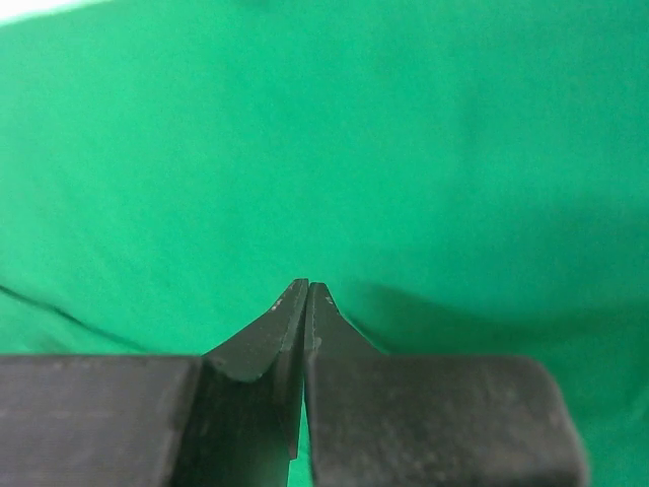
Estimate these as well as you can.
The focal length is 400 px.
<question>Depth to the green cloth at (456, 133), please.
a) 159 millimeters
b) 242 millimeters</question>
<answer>a) 159 millimeters</answer>
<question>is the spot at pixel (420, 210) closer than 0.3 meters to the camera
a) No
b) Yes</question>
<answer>b) Yes</answer>
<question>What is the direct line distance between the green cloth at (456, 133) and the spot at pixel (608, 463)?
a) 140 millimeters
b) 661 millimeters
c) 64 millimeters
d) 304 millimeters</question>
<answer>a) 140 millimeters</answer>
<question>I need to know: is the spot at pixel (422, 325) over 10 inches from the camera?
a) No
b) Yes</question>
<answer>a) No</answer>
